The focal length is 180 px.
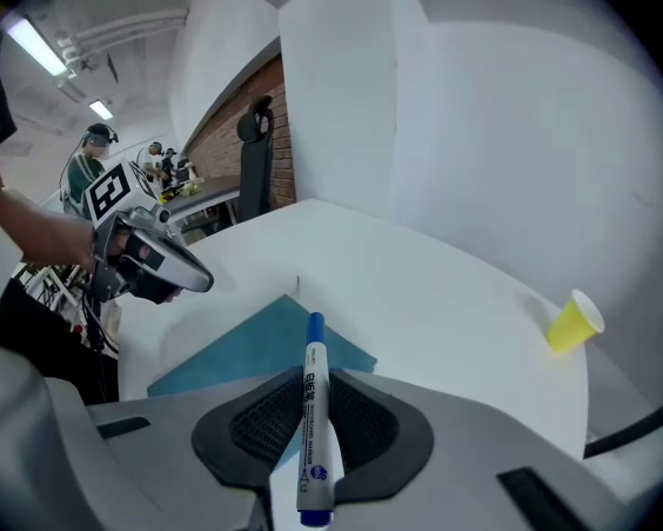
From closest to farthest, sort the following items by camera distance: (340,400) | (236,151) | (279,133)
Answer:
(340,400)
(279,133)
(236,151)

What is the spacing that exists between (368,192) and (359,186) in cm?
3.3

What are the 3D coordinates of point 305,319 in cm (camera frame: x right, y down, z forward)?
(-3.1, 6.4, 20.0)

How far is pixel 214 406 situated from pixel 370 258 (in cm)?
29.3

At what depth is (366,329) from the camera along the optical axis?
7.88 inches

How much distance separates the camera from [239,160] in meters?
1.34

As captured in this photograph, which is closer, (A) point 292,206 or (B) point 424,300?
(B) point 424,300

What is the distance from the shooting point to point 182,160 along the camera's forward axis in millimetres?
2557

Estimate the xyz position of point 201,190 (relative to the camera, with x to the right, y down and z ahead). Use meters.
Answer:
(-1.001, -0.612, 1.133)

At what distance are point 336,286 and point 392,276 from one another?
0.297 ft

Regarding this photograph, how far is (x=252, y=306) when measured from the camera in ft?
0.74

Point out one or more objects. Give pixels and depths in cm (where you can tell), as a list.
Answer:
- blue-capped marker [313, 373]: 10.6 cm
- yellow cup [574, 320]

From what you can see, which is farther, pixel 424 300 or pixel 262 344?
pixel 424 300

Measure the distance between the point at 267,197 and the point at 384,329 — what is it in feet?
2.01

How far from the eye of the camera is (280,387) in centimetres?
8.0

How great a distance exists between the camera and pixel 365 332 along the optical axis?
7.74 inches

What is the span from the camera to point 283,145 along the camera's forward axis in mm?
867

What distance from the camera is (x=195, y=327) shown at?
0.631ft
